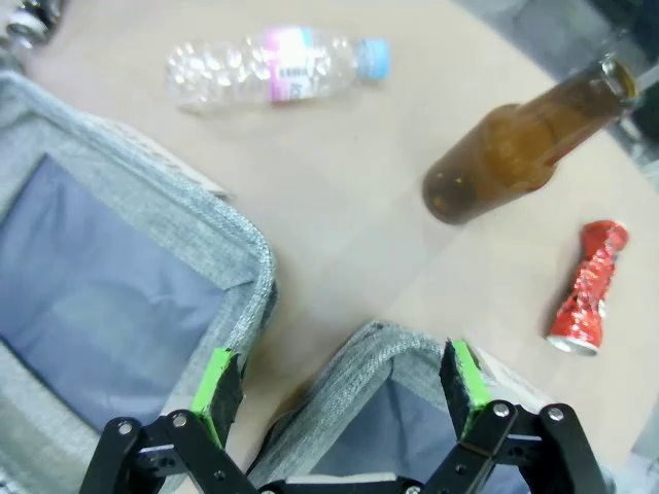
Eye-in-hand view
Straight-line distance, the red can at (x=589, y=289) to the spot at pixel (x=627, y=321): 0.114 m.
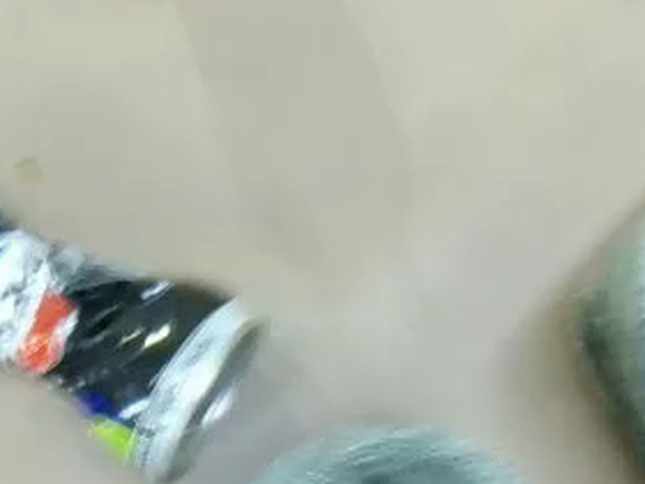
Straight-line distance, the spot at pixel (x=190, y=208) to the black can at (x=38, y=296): 0.068 m.
